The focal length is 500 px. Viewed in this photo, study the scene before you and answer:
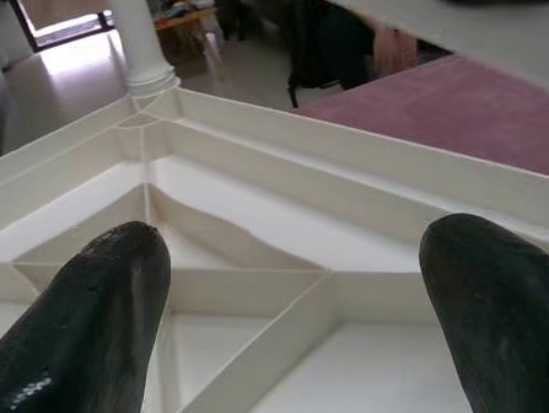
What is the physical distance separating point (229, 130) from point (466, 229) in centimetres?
34.0

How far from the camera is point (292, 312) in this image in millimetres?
214

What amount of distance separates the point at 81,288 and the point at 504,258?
2.41 inches

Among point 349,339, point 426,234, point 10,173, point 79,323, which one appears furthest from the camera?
point 10,173

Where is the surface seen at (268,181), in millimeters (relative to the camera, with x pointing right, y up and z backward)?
(-5, 18, -363)

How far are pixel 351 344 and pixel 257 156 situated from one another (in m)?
0.178

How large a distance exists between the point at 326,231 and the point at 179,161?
7.10 inches

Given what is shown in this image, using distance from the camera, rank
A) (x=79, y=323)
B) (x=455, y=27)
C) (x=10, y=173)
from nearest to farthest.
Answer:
(x=79, y=323)
(x=455, y=27)
(x=10, y=173)

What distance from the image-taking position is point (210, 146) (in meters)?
0.406

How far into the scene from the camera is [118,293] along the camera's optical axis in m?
0.071

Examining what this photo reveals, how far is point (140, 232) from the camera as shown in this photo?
0.091 m

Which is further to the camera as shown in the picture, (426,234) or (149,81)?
(149,81)

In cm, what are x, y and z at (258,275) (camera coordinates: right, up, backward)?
(-0.8, -3.3, -23.5)

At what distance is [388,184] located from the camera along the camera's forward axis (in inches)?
12.04

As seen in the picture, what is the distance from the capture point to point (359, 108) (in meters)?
0.505

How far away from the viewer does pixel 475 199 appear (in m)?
0.282

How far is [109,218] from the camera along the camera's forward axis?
13.61 inches

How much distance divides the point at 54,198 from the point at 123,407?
365 mm

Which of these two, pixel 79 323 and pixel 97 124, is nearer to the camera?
pixel 79 323

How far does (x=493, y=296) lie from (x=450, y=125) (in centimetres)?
40.9

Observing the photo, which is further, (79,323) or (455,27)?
(455,27)

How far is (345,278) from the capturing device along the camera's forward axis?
0.746 feet

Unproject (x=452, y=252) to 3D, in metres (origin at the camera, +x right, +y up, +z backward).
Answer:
(0.030, -0.008, -0.087)
